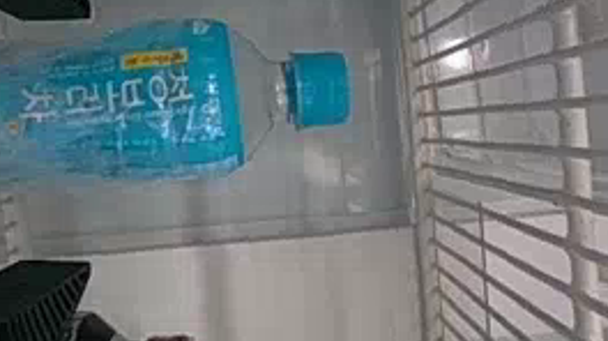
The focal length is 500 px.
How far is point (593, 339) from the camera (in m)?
0.171
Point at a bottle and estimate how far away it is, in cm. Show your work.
Location: (155, 102)
Opposite edges: (91, 43), (103, 176)
Apparent size = √((103 − 91)² + (176 − 43)²) = 134 px
Physical size ≈ 5.0 cm
Distance from the camera = focal length × physical size / apparent size = 500 × 5.0 / 134 = 18.7 cm
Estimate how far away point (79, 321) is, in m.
0.206
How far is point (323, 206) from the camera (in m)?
0.360
